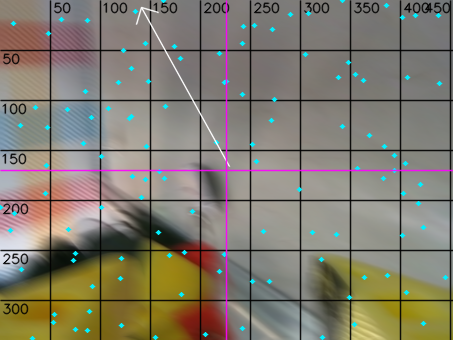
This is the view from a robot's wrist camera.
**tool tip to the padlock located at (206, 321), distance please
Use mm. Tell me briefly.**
Looks like 91mm.

